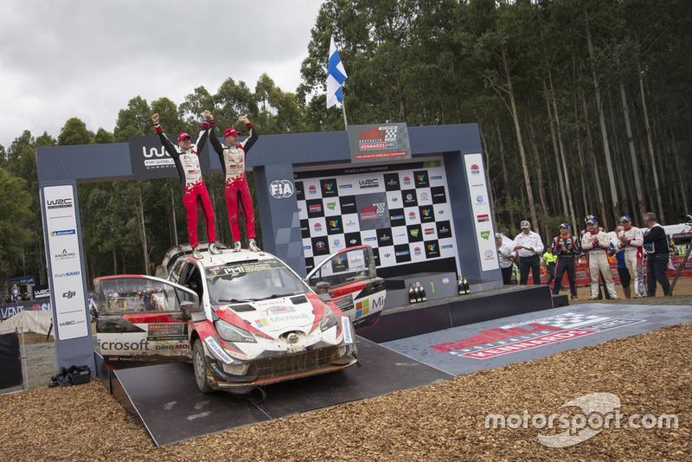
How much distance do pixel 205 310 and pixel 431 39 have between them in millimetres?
27662

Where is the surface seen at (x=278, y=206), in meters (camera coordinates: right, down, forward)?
(-1.48, -0.54, 11.18)

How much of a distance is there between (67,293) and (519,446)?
27.3 feet

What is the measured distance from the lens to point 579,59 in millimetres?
27656

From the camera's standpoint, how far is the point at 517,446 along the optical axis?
3.46 m

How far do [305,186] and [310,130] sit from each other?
24.3 m

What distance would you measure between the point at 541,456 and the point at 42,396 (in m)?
7.43

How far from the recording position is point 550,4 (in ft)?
88.1

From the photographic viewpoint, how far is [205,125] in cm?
816

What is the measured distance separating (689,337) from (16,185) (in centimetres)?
4380

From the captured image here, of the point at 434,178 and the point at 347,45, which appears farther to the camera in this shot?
the point at 347,45

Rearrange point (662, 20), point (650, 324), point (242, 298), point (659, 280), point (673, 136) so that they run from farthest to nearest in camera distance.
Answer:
point (673, 136) → point (662, 20) → point (659, 280) → point (650, 324) → point (242, 298)

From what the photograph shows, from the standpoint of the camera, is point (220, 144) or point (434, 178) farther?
point (434, 178)

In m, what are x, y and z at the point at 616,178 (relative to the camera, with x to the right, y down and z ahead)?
(21.83, -4.23, 40.97)

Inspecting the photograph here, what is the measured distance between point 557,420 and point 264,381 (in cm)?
288

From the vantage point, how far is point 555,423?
3789mm

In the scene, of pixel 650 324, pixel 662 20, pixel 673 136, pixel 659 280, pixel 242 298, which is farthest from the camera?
pixel 673 136

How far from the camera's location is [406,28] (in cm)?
3100

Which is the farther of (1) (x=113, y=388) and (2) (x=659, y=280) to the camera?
(2) (x=659, y=280)

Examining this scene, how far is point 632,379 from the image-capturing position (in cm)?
457

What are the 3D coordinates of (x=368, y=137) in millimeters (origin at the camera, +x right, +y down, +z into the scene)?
(516, -2177, 11875)

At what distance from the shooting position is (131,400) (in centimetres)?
573

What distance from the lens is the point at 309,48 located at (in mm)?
35250
